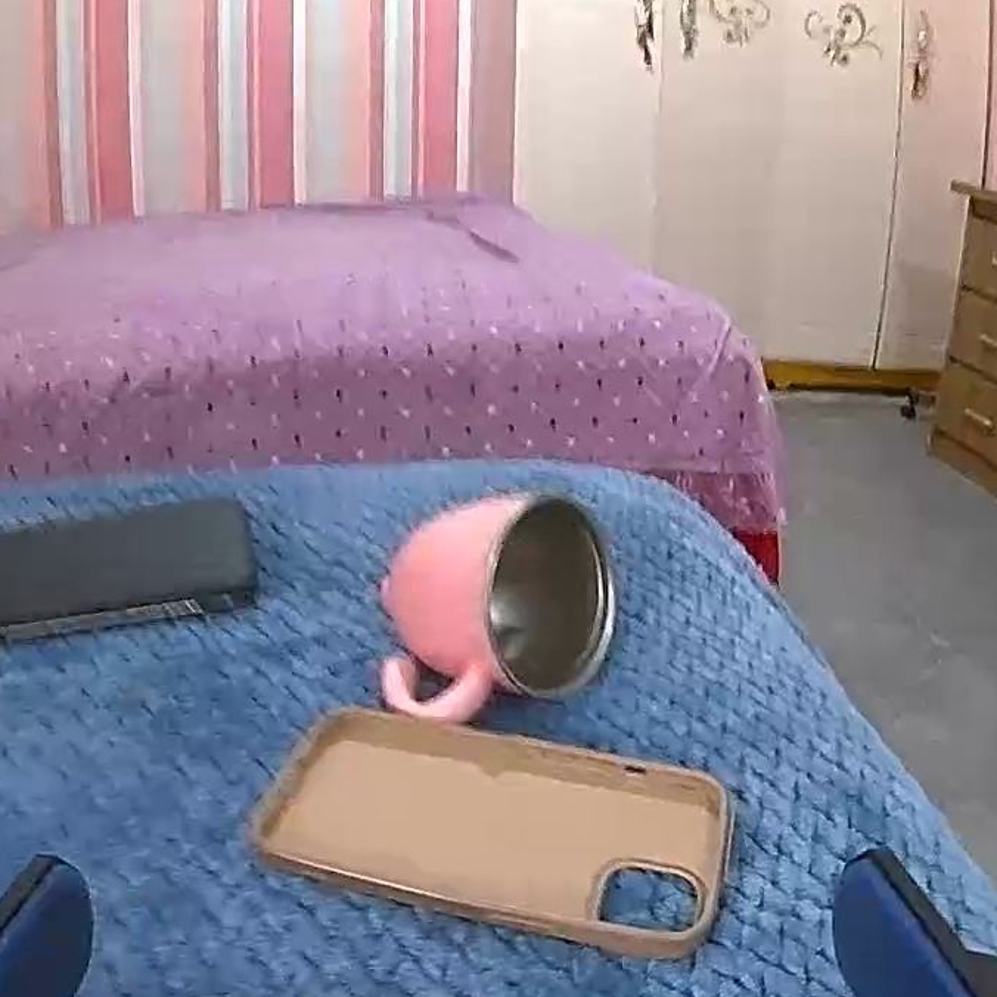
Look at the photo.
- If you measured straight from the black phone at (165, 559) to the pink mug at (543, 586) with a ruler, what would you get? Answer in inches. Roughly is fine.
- It comes to 7 inches.
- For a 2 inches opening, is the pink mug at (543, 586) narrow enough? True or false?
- False
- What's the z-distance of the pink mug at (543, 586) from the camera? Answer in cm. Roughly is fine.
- It's roughly 39 centimeters from the lens.
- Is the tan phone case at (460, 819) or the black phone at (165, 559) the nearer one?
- The tan phone case sits closer.
